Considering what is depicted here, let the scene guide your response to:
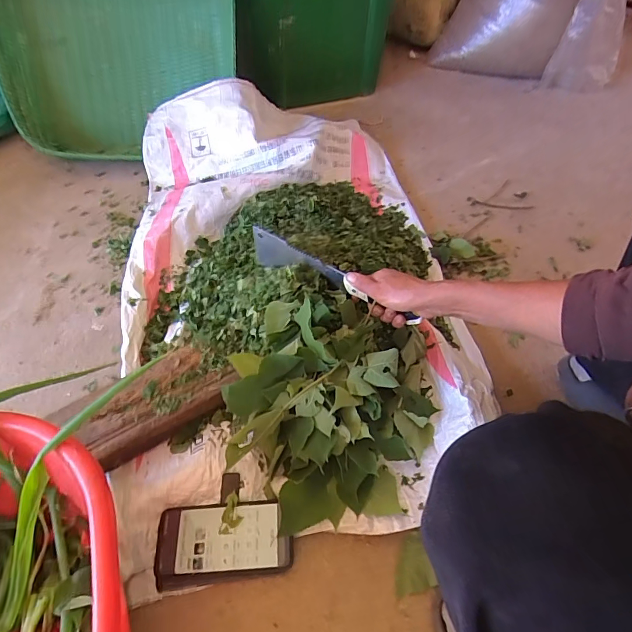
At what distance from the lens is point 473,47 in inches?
40.92

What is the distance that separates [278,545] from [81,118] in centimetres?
110.7

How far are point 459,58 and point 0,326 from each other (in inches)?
48.53

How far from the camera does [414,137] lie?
994mm

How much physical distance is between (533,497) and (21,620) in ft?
1.658

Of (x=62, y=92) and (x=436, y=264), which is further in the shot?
(x=62, y=92)

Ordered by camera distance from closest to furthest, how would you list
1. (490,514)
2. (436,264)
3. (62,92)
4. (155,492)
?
(490,514)
(155,492)
(436,264)
(62,92)

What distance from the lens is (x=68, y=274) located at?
0.775m

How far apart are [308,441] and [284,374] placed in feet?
0.300

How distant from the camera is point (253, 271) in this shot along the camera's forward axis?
70.0cm

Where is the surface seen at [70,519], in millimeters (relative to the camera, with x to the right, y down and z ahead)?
(-284, 236, 461)

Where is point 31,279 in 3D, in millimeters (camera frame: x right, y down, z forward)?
(-544, -70, 762)

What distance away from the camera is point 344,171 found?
0.933 meters

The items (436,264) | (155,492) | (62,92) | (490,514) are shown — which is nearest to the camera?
(490,514)

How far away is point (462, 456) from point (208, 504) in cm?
41.7

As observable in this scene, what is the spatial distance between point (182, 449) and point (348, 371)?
26.5cm

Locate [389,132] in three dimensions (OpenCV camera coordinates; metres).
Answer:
(0.185, -0.460, 1.000)

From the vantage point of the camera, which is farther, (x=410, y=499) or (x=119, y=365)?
(x=119, y=365)

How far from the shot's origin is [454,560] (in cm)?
18.5

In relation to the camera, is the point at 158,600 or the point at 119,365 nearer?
the point at 158,600

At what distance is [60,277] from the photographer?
76.7cm

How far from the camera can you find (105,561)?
0.347 m

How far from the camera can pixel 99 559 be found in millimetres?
344
